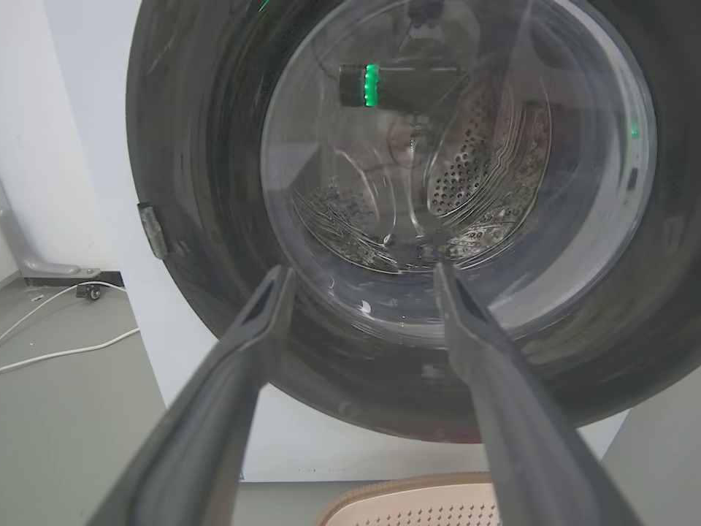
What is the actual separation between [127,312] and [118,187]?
2.540ft

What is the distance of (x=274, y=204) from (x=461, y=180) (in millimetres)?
191

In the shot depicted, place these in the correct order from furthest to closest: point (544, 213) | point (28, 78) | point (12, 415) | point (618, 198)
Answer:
point (28, 78) → point (12, 415) → point (544, 213) → point (618, 198)

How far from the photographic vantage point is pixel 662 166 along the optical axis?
273mm

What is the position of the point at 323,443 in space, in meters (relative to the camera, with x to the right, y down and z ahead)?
(-0.036, 0.239, 0.483)

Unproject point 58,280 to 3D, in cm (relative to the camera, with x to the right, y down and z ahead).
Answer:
(-82.6, 5.1, 104.5)

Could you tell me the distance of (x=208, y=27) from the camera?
0.243 metres

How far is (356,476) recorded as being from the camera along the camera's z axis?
1.707 feet

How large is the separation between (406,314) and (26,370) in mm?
876

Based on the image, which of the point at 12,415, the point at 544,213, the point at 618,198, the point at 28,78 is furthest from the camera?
the point at 28,78

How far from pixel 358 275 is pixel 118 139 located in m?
0.253

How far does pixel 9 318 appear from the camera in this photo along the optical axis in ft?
3.130

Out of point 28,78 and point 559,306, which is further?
point 28,78

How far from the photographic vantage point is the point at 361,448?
48.9 cm

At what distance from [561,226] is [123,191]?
41.4 cm

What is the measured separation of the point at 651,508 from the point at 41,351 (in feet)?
3.996

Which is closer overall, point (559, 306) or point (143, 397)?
point (559, 306)

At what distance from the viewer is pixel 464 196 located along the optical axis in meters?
0.375

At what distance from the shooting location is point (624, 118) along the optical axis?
0.280 meters

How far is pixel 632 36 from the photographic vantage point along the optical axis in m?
0.236

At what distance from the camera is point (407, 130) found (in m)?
0.343

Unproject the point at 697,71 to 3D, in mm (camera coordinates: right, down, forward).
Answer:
(248, -137, 227)

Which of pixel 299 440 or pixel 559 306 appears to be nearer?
pixel 559 306
